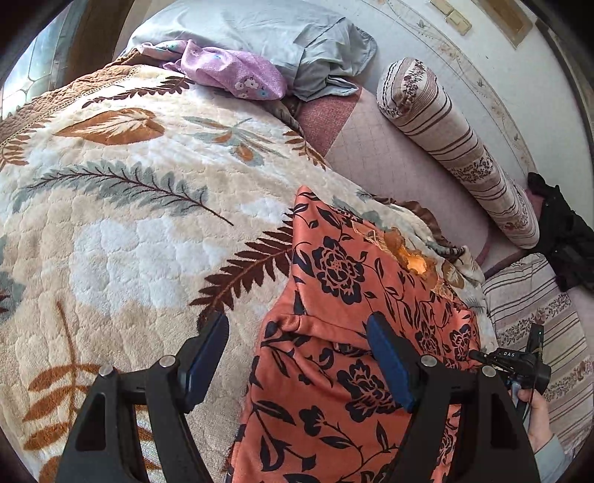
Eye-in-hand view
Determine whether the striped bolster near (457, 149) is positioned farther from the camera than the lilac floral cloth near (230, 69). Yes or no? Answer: yes
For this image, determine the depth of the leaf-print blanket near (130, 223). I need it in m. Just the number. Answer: 0.152
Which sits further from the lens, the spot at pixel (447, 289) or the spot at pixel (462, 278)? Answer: spot at pixel (462, 278)
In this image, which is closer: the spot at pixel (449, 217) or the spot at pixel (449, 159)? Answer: spot at pixel (449, 159)
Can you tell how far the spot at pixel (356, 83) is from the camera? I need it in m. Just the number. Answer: 0.458
